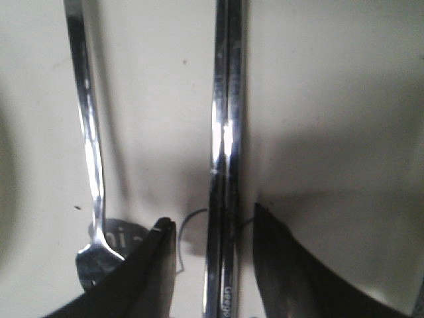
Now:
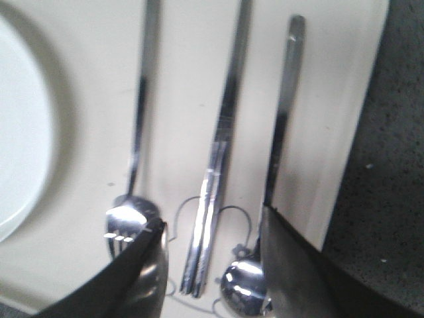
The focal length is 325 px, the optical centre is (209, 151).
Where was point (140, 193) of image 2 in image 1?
[117, 214]
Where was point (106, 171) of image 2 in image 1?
[64, 189]
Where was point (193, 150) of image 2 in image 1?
[184, 138]
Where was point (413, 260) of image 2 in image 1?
out of view
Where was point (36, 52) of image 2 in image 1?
out of view
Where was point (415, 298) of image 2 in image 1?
out of view
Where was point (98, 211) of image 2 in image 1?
[68, 243]
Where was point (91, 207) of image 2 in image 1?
[58, 239]
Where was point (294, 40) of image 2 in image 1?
out of view
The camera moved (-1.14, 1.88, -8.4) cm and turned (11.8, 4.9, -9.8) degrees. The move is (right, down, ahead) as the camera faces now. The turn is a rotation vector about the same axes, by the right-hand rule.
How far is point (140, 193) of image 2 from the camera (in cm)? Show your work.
Match in image 1: (117, 214)
Lens distortion: small
With the camera's turn undone = (117, 214) rotated by (-11.8, -4.9, 9.8) degrees = (63, 269)
Disparity in x = 63 - 140 = -77 px
Pixels from centre = 63 - 209 = -146 px
Depth = (focal length * move right - pixels from centre * move ahead) / disparity = (325 * (-1.14) - (-146) * (-8.4)) / (-77) = (-370.5 - 1226.4) / (-77) = -1596.9 / (-77) = 20.7 cm
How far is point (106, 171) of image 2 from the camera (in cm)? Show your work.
Match in image 1: (64, 189)
Lens distortion: small
With the camera's turn undone = (64, 189) rotated by (-11.8, -4.9, 9.8) degrees = (12, 232)
Disparity in x = 12 - 106 = -94 px
Pixels from centre = 12 - 209 = -197 px
Depth = (focal length * move right - pixels from centre * move ahead) / disparity = (325 * (-1.14) - (-197) * (-8.4)) / (-94) = (-370.5 - 1654.8) / (-94) = -2025.3 / (-94) = 21.5 cm
